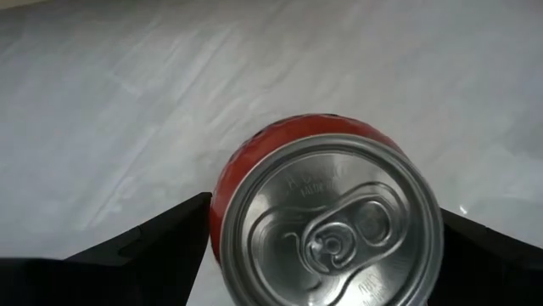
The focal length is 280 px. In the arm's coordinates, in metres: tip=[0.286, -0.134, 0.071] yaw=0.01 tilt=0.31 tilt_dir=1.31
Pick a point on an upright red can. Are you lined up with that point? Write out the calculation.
Upright red can: pixel (327, 229)
Spot straight below the gripper: (299, 203)
Gap right in the picture ~ 0.001 m
Gap up in the picture ~ 0.002 m
Picture right, in the arm's axes = (cos(yaw), sin(yaw)) = (cos(0.01), sin(0.01)) = (1.000, 0.010)
Picture up, in the arm's axes = (-sin(yaw), cos(yaw)) = (-0.010, 1.000)
Move = gap right * picture right + gap up * picture up = 0.001 * (1.000, 0.010) + 0.002 * (-0.010, 1.000) = (0.001, 0.002) m
New position = tip + move = (0.286, -0.134) + (0.001, 0.002) = (0.287, -0.132) m
Length of the move = sqrt(0.001**2 + 0.002**2) = 0.002 m
Lined up (within 0.02 m)? 0.002 < 0.02, so yes
